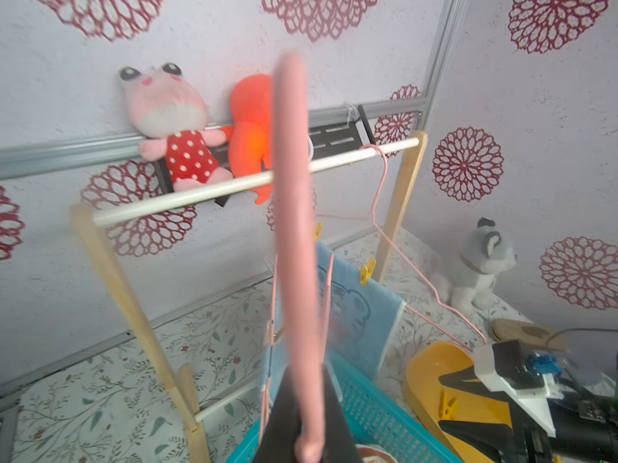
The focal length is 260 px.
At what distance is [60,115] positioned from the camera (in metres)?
0.389

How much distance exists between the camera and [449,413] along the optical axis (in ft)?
1.731

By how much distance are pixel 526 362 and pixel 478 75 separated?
717mm

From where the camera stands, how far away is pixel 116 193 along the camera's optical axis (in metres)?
0.480

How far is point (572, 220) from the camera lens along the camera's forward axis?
0.609 metres

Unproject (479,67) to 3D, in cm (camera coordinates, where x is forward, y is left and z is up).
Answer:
(67.6, -44.8, 40.5)

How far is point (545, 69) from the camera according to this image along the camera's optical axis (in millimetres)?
573

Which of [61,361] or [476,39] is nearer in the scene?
[61,361]

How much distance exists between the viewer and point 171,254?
60.1cm

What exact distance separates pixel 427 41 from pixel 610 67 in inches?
15.07

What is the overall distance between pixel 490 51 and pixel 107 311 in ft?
3.532

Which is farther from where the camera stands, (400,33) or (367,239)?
(367,239)

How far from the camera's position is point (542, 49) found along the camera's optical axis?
0.567 metres

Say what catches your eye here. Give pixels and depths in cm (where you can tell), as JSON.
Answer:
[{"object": "bare pink hanger", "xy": [296, 241]}, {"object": "loose yellow clothespin", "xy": [446, 404], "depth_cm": 54.0}, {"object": "yellow tray", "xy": [430, 370], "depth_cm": 58.7}]

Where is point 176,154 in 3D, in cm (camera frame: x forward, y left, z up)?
(40.5, 20.5, 11.1)

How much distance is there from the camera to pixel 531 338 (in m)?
0.625

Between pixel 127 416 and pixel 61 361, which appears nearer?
pixel 127 416

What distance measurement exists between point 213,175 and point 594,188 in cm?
79.5
